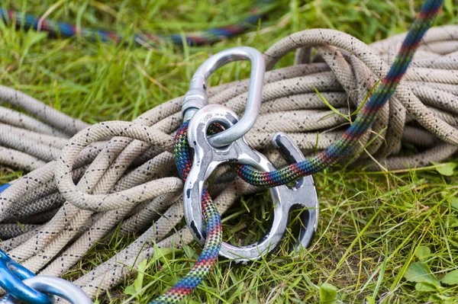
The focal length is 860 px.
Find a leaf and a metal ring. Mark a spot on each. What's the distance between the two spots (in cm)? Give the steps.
Leaf: pixel (137, 280), depth ≈ 74.3 cm
Metal ring: pixel (252, 100), depth ≈ 78.4 cm
Offset in the image plane ≈ 18.9 cm
Depth offset = 78.4 - 74.3 = 4.1 cm
Straight-line distance = sqrt(offset in the image plane^2 + depth offset^2) = sqrt(18.9^2 + 4.1^2) = 19.3 cm
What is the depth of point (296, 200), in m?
0.786
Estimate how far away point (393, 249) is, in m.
0.791
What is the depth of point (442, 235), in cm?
79.5
